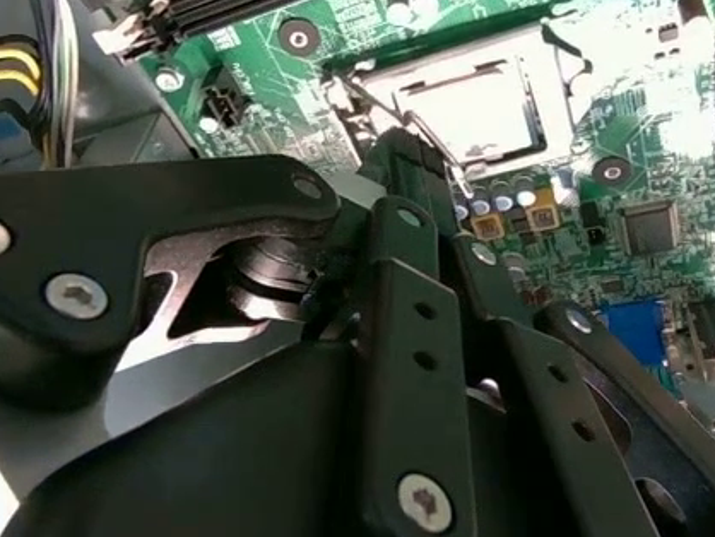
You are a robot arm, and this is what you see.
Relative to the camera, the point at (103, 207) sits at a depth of 88 mm.
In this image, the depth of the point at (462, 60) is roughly 183 mm.
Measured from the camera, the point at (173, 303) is 101 mm away.
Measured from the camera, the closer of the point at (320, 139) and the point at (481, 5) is the point at (481, 5).
